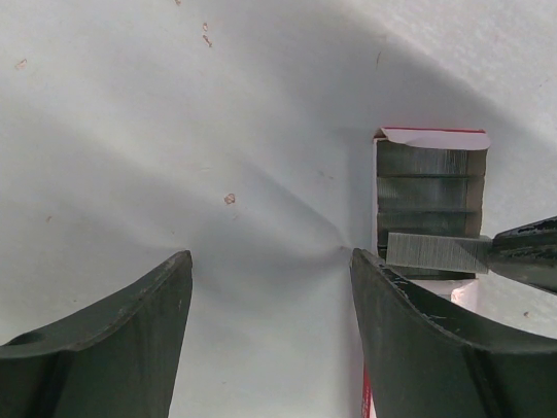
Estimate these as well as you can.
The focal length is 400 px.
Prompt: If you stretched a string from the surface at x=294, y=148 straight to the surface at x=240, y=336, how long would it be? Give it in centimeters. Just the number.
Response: 7.6

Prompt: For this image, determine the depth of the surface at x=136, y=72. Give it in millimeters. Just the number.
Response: 142

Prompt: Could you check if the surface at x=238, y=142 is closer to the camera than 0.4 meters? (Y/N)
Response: Y

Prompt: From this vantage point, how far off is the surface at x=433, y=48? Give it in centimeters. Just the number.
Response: 14.5

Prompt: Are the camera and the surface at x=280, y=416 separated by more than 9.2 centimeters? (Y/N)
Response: Y

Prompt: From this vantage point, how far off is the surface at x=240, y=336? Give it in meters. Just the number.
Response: 0.158

